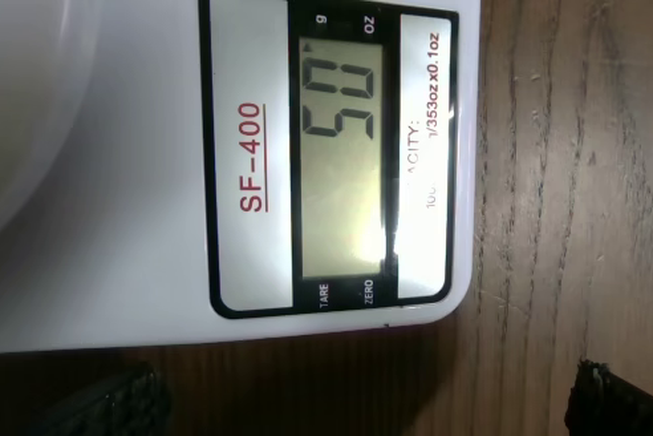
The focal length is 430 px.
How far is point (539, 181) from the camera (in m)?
0.124
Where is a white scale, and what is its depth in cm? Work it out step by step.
Location: (247, 212)
Endpoints: (47, 177), (473, 177)
Size in pixels = 473 - 47 = 426 px
Physical size ≈ 9.0 cm
Distance from the camera = focal length · physical size / size in pixels = 430 · 9.0 / 426 = 9.1 cm
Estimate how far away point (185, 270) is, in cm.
8.9
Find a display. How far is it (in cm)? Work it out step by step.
Location: (339, 64)
Endpoints: (340, 41), (342, 275)
Size in pixels = √((342 - 340)² + (275 - 41)²) = 234 px
Physical size ≈ 5.1 cm
Distance from the camera = focal length · physical size / size in pixels = 430 · 5.1 / 234 = 9.4 cm
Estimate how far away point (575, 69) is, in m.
0.122
